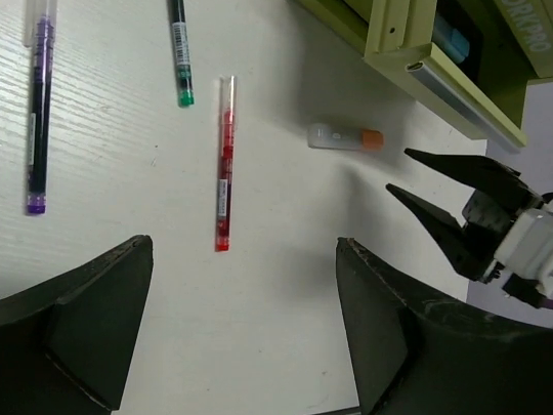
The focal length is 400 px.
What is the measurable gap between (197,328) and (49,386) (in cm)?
25.1

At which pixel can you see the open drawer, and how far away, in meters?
[449, 43], 0.388 meters

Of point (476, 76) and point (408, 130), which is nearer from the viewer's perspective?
point (476, 76)

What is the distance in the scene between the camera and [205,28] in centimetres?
30.7

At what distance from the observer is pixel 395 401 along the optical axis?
8.6cm

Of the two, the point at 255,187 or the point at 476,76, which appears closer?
the point at 255,187

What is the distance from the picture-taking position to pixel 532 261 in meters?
0.259

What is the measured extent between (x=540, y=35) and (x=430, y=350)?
408 millimetres

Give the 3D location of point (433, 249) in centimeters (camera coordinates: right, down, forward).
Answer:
(23.8, 6.4, 62.2)

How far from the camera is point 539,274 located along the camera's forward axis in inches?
10.23

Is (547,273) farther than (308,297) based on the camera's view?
No

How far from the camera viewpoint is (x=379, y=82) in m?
0.487

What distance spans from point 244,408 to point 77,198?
0.239m

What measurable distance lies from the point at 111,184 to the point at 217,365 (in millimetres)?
176

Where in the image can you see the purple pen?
(37,135)

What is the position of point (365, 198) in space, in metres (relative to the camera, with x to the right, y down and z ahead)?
(0.104, -0.011, 0.479)

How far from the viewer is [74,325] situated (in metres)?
0.087

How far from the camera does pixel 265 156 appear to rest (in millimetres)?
361

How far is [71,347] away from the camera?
8.5 cm
